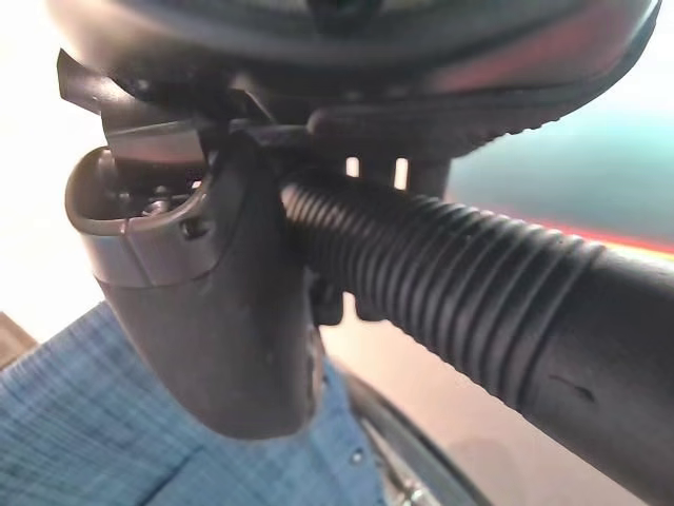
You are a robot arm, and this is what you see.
depth of pixel column 131, row 252 = 5.5 centimetres
camera-to-pixel column 403, row 233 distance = 6.4 centimetres
estimated depth of pixel column 172, row 409 = 11.0 centimetres
measured depth of pixel column 374, row 229 = 6.7 centimetres
viewer distance to pixel column 213, row 331 = 6.9 centimetres
